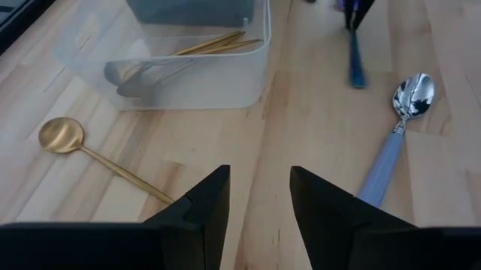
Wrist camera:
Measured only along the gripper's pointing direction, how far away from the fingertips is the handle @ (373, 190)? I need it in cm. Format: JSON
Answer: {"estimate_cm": 8.4}
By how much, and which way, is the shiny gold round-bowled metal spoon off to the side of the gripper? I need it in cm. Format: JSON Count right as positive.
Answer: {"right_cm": -19.7}
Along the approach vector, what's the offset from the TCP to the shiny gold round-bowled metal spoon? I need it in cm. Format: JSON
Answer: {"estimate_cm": 13.7}
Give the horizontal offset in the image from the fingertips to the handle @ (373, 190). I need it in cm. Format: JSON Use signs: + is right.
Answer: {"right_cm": 10.3}
